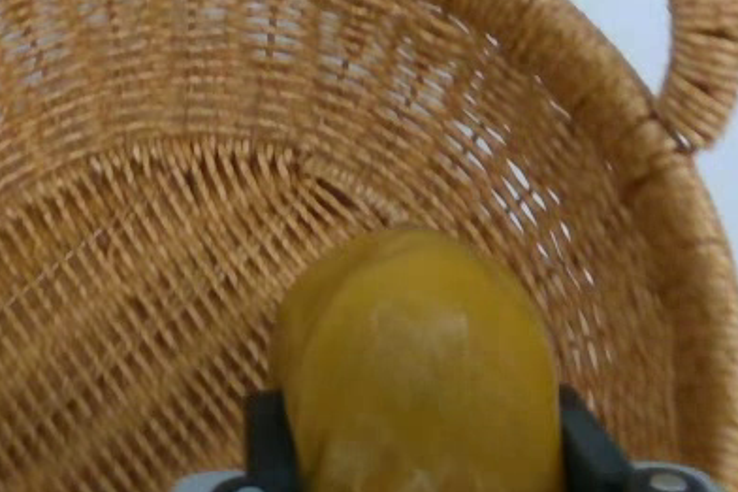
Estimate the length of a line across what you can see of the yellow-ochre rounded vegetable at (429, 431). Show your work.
True size ≈ 4.0 cm
Opposite edges: (295, 449), (560, 414)
Size in the image = sqrt((560 - 295)^2 + (449 - 414)^2) = 267 px
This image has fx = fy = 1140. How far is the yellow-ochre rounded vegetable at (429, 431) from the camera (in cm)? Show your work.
Distance from the camera = focal length * true size / size in the image = 1140 * 4.0 / 267 = 17.1 cm
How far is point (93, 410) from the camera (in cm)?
31.7
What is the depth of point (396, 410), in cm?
16.3
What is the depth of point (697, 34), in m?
0.246
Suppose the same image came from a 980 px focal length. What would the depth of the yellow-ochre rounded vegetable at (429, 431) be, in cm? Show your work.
Distance from the camera = focal length * true size / size in the image = 980 * 4.0 / 267 = 14.7 cm
